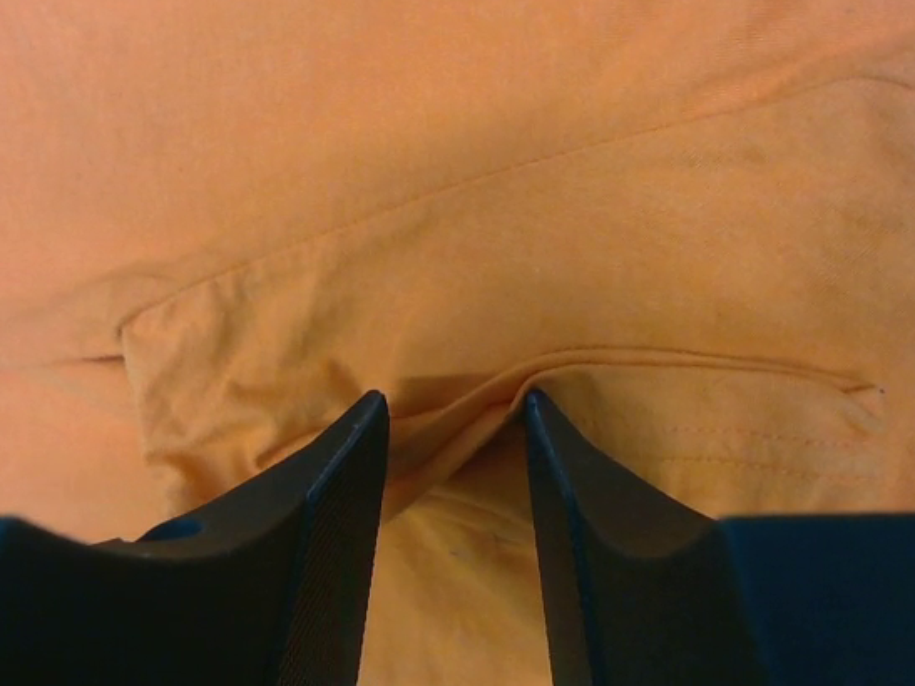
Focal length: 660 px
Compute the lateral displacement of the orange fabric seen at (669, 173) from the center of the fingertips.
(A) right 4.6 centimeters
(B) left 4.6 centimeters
A
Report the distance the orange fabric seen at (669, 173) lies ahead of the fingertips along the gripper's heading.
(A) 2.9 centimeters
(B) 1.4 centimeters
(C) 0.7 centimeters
A
